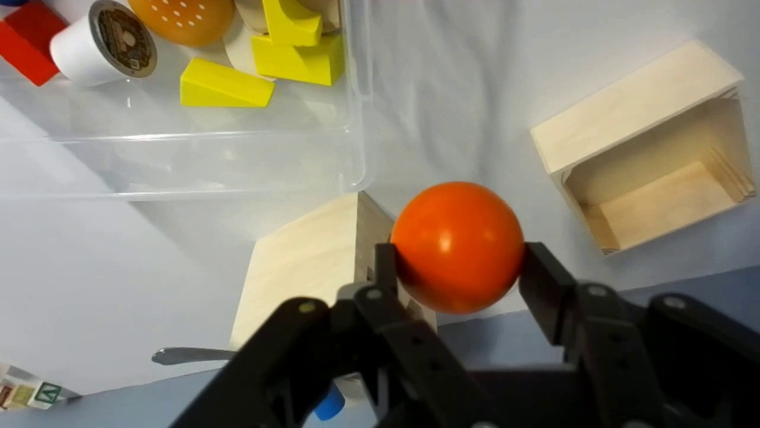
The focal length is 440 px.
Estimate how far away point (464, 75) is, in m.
0.340
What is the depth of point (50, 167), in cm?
40.0
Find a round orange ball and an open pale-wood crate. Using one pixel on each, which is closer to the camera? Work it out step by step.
Round orange ball: at (456, 238), depth ≈ 15.0 cm
Open pale-wood crate: at (653, 157), depth ≈ 39.5 cm
Comparison: 15.0 < 39.5
Answer: round orange ball
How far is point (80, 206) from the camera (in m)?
0.437
